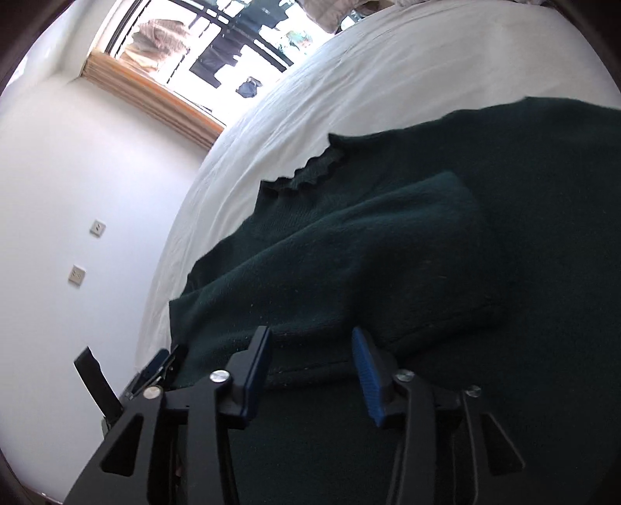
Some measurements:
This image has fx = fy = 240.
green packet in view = no
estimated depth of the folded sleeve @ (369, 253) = 12.2 cm
